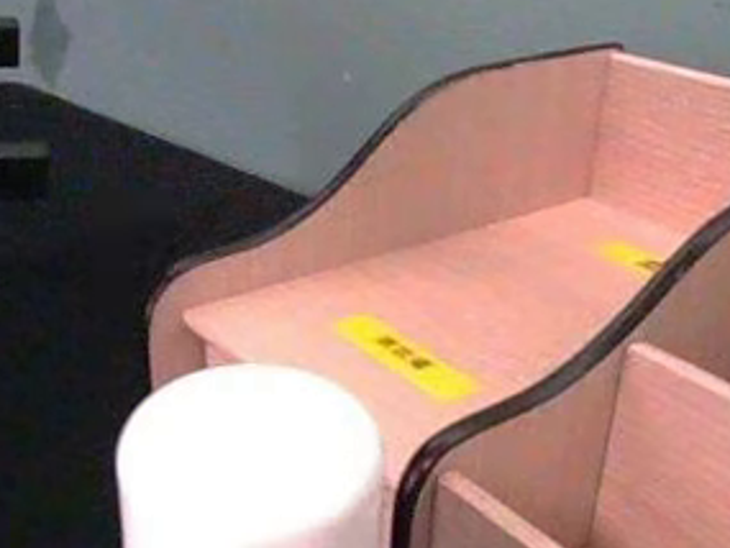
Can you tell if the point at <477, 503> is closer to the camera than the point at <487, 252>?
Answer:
Yep
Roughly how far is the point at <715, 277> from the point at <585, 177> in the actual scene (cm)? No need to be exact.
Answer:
About 14 centimetres
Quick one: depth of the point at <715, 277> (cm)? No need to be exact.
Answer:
About 25 centimetres
